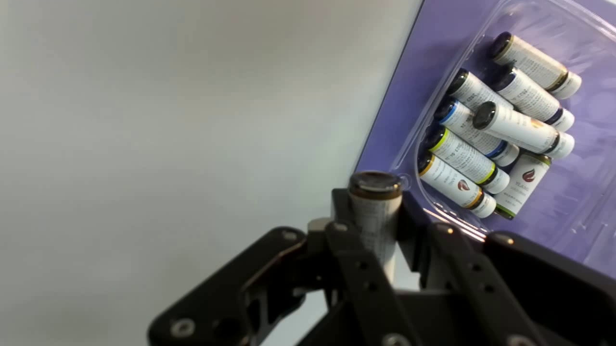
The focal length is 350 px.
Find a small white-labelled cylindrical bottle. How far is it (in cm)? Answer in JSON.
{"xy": [529, 169], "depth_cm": 30.8}
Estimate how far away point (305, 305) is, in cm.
34.5
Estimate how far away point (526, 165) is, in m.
0.31
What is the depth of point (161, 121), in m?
0.31
